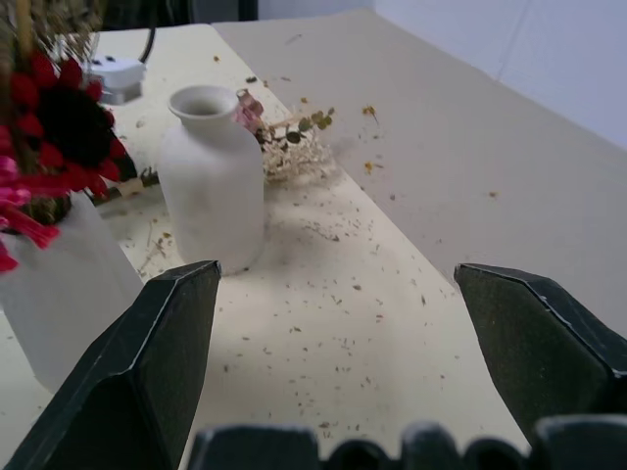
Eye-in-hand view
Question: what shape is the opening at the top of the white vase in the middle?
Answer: round

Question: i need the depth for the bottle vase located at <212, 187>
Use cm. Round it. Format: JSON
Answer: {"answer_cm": 26}

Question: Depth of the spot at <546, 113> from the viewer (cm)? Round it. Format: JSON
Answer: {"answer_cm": 60}

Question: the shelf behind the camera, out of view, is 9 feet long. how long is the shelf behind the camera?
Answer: the shelf is 9 feet long.

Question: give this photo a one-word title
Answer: crumbs

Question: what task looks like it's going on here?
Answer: the gripper seems to be reaching toward a messy tabletop, maybe to tidy up or move something, but it's not clear which.

